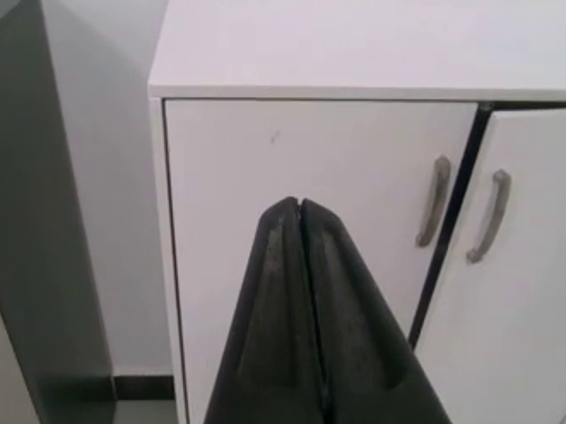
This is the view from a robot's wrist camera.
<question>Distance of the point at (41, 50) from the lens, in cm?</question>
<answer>Roughly 63.1 centimeters.</answer>
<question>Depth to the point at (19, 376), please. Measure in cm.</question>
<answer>Depth: 59.6 centimeters.</answer>
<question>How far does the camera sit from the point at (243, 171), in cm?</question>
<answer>Estimated at 46.1 centimeters.</answer>
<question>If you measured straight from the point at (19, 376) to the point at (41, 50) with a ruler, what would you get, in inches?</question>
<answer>approx 14.3 inches</answer>
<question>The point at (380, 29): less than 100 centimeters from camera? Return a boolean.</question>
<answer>true</answer>
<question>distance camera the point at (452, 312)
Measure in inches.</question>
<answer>23.2 inches or so.</answer>
